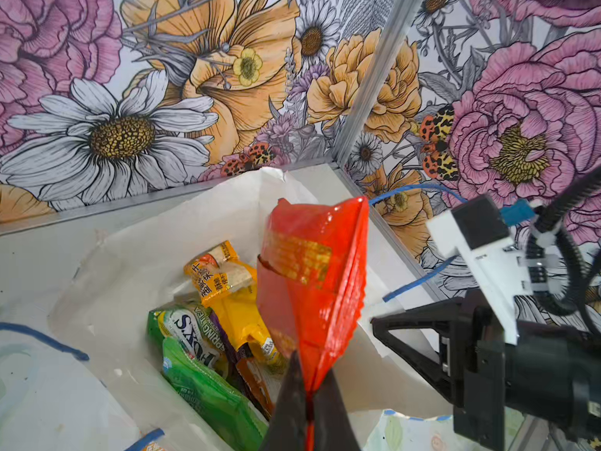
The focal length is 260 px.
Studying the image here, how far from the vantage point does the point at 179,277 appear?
14.68 inches

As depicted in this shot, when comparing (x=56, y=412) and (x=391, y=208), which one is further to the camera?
(x=391, y=208)

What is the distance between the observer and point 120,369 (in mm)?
209

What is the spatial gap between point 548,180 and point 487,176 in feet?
0.32

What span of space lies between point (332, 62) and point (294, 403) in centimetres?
65.3

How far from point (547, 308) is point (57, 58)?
59.4cm

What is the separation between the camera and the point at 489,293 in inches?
6.85

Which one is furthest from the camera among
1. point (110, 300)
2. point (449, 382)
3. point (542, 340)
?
point (110, 300)

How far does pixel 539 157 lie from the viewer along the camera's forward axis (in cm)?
44.6

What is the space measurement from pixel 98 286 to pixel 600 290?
719 mm

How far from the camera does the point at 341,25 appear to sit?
531mm

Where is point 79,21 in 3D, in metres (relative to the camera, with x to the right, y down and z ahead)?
(-0.286, -0.248, 0.340)

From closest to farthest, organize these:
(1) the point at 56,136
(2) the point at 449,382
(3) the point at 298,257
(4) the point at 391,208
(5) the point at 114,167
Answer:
(3) the point at 298,257, (2) the point at 449,382, (1) the point at 56,136, (5) the point at 114,167, (4) the point at 391,208

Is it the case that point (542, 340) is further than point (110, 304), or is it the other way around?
point (110, 304)

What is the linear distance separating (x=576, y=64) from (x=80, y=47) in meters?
0.72

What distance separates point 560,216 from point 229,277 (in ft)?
1.01

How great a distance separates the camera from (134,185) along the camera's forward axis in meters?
0.56

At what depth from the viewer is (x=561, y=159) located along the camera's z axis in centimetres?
42.3

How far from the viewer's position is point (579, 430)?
0.15m

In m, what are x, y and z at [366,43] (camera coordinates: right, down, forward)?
(0.156, -0.400, 0.593)

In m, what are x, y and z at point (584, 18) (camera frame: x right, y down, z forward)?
(0.420, -0.285, 0.360)

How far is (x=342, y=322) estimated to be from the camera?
8.0 centimetres

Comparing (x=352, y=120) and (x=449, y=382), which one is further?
(x=352, y=120)
